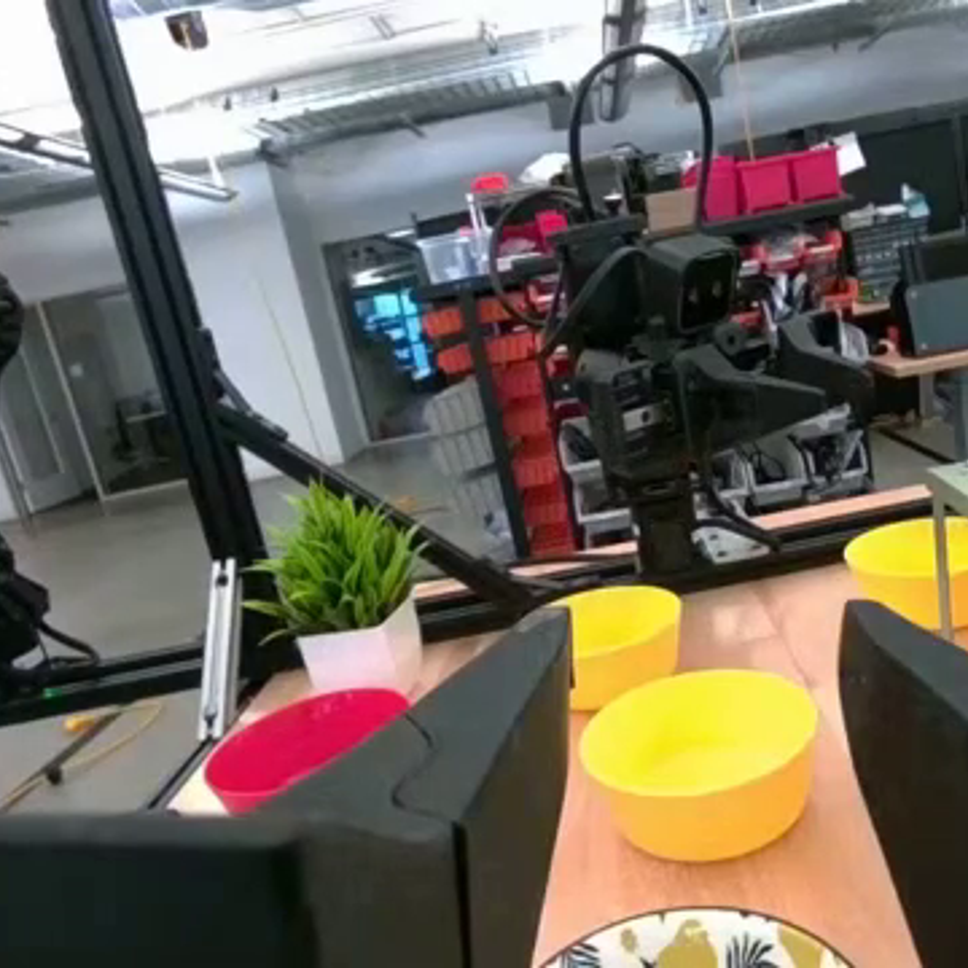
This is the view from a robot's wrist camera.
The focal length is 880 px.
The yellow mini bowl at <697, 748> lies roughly 15.0 inches from the fingertips.
